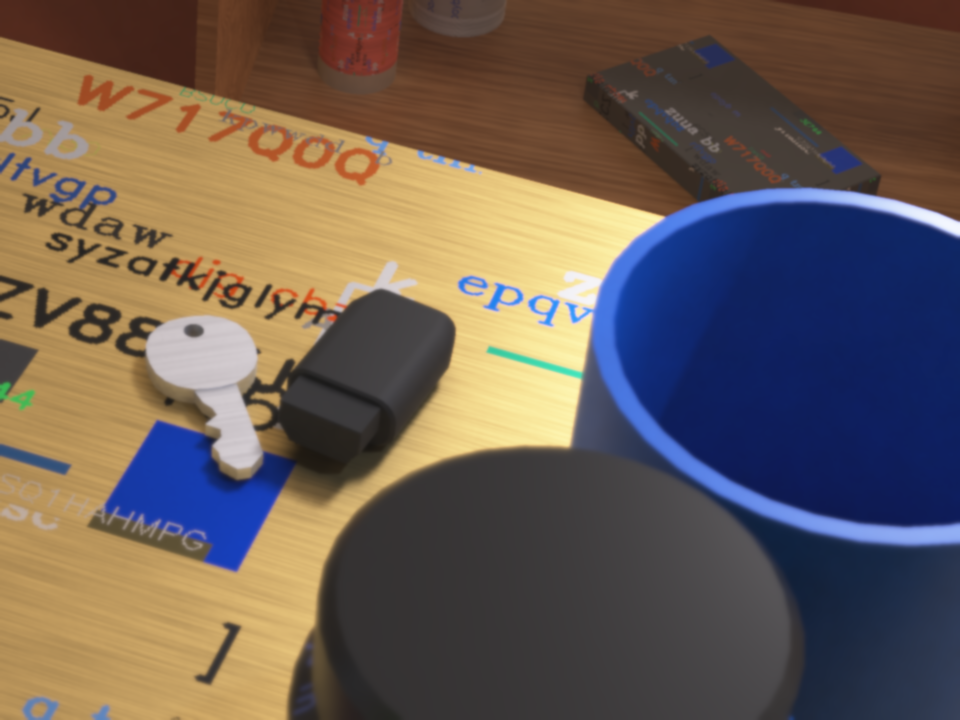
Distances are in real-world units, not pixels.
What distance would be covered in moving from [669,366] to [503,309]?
0.382 feet

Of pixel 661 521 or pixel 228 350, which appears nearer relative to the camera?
pixel 661 521

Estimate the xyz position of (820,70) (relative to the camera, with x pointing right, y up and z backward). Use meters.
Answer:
(0.235, 0.200, -1.730)

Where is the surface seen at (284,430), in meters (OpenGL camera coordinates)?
(-0.036, -0.013, -0.465)

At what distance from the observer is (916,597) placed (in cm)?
33.1

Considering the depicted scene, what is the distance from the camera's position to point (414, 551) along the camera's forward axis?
290 millimetres

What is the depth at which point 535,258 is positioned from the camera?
1.696ft

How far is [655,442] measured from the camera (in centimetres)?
33.4

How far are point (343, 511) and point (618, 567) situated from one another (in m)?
0.170

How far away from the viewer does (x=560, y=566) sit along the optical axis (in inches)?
11.44

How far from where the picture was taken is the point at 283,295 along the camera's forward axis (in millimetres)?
500

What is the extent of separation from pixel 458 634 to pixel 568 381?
8.30 inches

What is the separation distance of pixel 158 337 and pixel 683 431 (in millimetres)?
123

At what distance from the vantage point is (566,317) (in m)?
0.504

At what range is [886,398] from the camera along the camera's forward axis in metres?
0.399

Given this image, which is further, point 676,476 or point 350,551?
point 676,476

